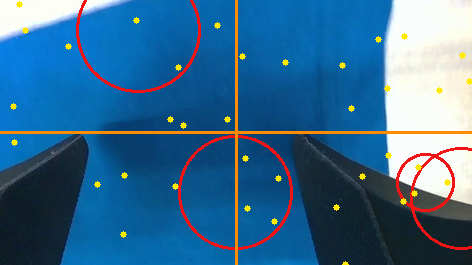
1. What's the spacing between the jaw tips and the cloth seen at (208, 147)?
1.8 cm
